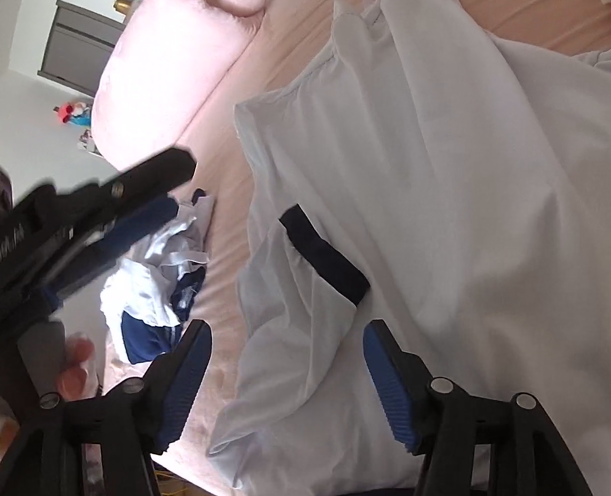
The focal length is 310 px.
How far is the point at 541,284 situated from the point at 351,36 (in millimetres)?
285

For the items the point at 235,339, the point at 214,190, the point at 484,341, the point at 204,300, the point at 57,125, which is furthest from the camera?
the point at 57,125

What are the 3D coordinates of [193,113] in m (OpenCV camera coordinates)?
(-0.367, -0.446, 0.896)

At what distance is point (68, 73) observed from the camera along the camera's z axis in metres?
1.967

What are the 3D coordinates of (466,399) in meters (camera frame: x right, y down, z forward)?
(0.045, 0.041, 0.068)

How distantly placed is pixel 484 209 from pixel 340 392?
110mm

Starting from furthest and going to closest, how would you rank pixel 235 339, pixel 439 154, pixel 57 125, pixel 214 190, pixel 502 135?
1. pixel 57 125
2. pixel 214 190
3. pixel 235 339
4. pixel 439 154
5. pixel 502 135

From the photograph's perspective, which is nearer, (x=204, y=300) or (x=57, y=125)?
(x=204, y=300)

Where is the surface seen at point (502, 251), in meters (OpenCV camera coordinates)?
(0.072, 0.001, 0.095)

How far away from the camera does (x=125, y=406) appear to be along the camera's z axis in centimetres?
6.2

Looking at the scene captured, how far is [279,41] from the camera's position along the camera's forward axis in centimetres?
51.9

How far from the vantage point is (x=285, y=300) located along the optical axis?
18.0cm

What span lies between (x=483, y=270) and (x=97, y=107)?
1278mm

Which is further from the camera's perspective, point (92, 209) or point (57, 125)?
point (57, 125)

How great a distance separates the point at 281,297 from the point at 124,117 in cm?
102.5

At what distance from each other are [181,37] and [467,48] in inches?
32.47

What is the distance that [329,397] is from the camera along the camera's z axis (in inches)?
5.75

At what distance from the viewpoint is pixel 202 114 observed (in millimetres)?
838

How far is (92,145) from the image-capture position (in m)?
2.145

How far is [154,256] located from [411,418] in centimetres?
36.9

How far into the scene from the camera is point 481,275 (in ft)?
0.315

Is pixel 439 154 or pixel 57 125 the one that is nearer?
pixel 439 154

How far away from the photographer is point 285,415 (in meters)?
0.157
